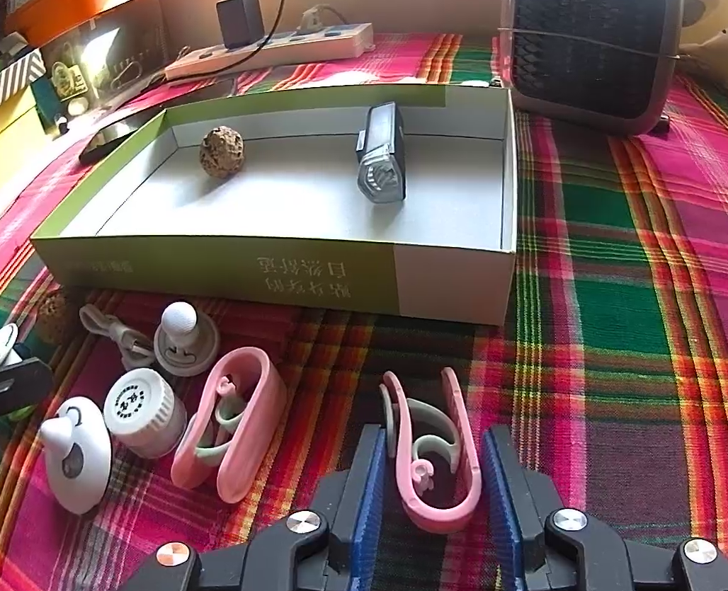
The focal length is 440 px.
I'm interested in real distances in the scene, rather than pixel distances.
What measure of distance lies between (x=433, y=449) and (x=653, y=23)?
0.262 m

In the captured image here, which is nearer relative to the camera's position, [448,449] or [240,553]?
[240,553]

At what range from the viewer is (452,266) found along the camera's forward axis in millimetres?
133

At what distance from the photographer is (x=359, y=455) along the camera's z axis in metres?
0.101

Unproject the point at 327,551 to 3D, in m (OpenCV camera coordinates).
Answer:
(-0.008, 0.048, 0.073)

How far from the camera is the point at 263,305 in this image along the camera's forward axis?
0.575 feet

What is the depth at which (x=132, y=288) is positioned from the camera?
19.0 cm

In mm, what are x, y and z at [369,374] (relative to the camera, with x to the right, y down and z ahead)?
(2, 26, 146)

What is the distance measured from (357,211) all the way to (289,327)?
0.072 meters

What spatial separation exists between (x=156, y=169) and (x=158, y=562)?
0.283m

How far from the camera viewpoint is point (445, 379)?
5.33 inches

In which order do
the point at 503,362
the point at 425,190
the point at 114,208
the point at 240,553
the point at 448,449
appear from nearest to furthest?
the point at 240,553, the point at 448,449, the point at 503,362, the point at 425,190, the point at 114,208

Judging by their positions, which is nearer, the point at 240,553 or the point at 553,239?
the point at 240,553

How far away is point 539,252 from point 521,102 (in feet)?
0.484

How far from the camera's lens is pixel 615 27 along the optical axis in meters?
0.194

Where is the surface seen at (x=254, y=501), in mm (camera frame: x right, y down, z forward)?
(-35, 62, 120)

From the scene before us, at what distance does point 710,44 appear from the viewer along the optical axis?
1.012 ft

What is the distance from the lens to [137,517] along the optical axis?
0.119 metres

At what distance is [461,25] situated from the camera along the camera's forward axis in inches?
18.98

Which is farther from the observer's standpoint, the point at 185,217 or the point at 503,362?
the point at 185,217

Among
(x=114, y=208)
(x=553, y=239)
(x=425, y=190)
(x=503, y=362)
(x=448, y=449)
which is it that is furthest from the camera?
(x=114, y=208)

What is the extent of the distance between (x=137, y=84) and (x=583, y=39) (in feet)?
2.004

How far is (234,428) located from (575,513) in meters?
0.100
